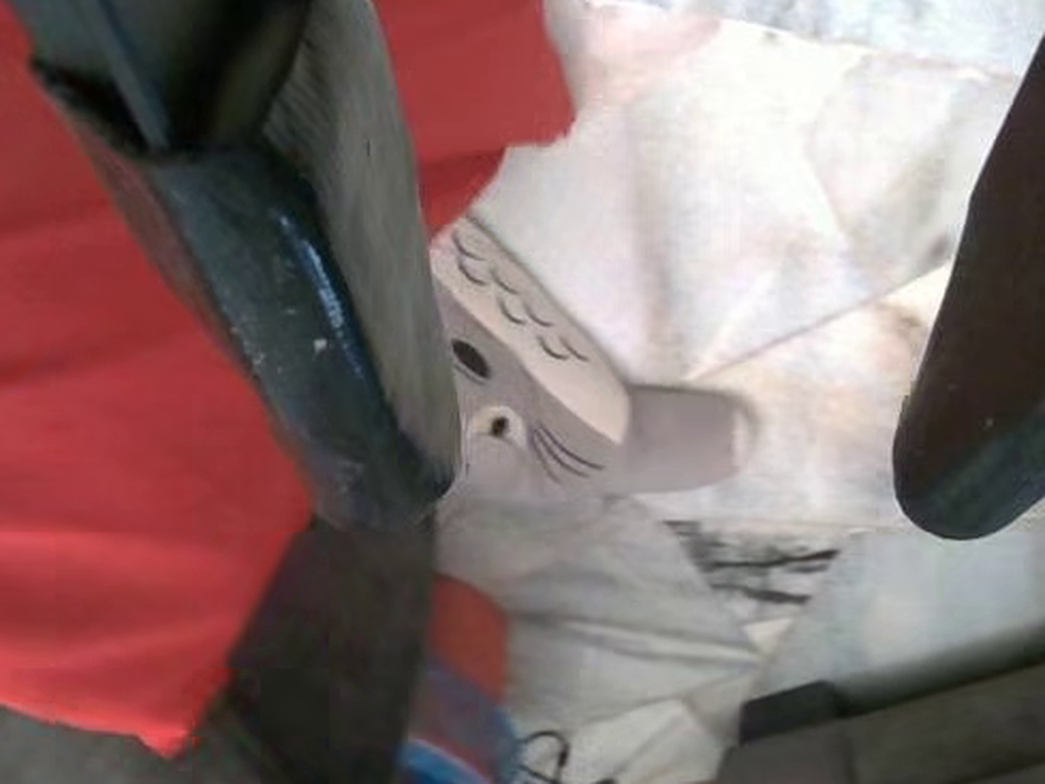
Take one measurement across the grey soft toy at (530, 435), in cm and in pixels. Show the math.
Physical size ≈ 17.9 cm
Endpoints: (489, 496), (593, 345)
Size in the image = √((593 - 489)² + (496 - 345)²) = 183 px
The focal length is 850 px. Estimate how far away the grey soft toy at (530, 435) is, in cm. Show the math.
Depth = focal length · physical size / size in the image = 850 · 17.9 / 183 = 83.1 cm
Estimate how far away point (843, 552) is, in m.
0.978
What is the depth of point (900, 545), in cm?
96.7
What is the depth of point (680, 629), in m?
1.082
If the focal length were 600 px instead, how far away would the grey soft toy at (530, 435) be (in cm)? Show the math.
Depth = focal length · physical size / size in the image = 600 · 17.9 / 183 = 58.7 cm
